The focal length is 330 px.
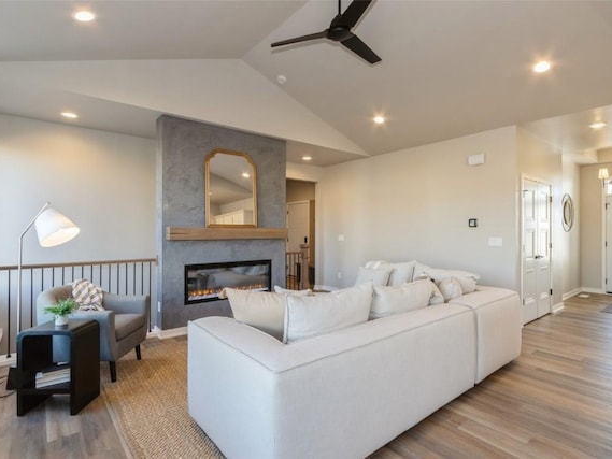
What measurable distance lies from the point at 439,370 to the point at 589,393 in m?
1.53

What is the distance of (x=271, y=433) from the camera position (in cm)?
146

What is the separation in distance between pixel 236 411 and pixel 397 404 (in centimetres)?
96

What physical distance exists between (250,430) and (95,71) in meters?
3.85

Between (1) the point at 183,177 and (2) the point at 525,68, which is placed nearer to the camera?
(2) the point at 525,68

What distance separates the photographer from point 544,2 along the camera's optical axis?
9.01 feet

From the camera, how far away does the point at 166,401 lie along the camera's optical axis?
256 centimetres

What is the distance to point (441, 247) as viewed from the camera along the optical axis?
5343 mm

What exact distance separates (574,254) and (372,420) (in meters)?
7.35

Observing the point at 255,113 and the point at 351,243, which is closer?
the point at 255,113

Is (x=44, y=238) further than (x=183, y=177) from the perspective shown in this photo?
No

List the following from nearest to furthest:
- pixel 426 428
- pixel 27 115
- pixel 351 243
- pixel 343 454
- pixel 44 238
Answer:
pixel 343 454, pixel 426 428, pixel 44 238, pixel 27 115, pixel 351 243

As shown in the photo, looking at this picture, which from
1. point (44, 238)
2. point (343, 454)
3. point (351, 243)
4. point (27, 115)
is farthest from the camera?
point (351, 243)

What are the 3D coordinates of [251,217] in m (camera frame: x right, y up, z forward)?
(-0.83, 0.18, 4.96)

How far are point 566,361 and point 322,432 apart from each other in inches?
125

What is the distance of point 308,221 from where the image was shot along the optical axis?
8.64m

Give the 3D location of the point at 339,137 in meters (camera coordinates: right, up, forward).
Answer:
(0.59, 1.64, 5.81)

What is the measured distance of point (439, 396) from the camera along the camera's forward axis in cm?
230

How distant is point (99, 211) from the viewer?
15.6 ft

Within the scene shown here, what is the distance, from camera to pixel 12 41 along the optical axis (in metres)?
2.78

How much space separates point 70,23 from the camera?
2735mm

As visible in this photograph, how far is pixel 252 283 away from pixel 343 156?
305 cm

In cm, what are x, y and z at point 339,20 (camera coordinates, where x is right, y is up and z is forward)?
(25, 157, 246)
